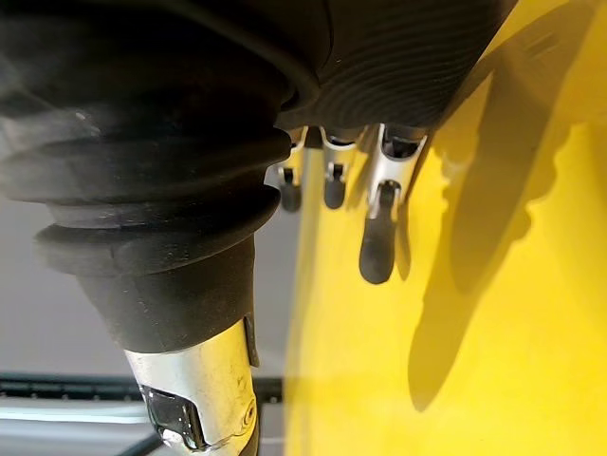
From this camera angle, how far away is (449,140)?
0.126 m

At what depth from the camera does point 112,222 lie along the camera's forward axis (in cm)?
5.8

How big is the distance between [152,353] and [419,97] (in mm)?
103

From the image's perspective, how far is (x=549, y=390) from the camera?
8.6cm

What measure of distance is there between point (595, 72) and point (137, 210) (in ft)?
0.401

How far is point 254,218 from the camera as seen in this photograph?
0.220 feet

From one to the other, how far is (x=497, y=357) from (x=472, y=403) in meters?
0.025

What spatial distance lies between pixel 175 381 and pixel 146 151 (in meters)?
0.061

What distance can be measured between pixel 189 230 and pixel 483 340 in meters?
0.117

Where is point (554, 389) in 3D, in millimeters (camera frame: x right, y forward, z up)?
(78, 85, -46)

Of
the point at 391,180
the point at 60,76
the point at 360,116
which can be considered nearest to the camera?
the point at 60,76

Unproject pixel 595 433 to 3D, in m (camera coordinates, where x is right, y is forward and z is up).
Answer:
(0.081, 0.073, -0.053)

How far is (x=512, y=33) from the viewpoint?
9.9cm

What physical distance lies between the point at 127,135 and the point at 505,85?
0.123 meters

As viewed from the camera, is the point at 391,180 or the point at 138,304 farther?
the point at 391,180

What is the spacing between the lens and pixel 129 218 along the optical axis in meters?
0.058

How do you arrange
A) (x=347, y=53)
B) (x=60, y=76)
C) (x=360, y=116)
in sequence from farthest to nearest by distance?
(x=360, y=116), (x=347, y=53), (x=60, y=76)

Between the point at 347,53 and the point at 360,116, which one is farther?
the point at 360,116

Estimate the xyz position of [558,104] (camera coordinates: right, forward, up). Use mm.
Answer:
(80, 86, 41)

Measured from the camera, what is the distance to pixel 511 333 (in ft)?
0.329

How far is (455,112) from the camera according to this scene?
0.123m

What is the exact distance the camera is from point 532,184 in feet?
0.308

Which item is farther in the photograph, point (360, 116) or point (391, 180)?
point (391, 180)
